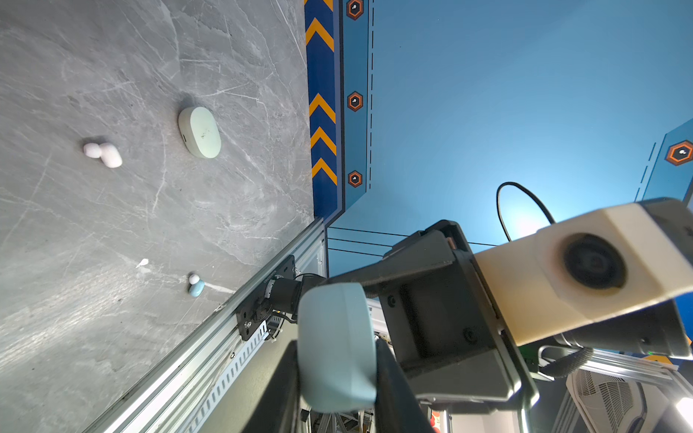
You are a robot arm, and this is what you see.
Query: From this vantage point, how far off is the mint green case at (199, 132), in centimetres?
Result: 29.9cm
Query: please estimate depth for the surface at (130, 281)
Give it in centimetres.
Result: 26.3cm
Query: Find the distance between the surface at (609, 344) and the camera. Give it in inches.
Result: 6.2in
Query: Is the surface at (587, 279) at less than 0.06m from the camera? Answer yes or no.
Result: No
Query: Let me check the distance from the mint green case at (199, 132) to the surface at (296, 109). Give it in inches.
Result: 12.1in
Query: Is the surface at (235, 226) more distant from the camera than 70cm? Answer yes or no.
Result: No
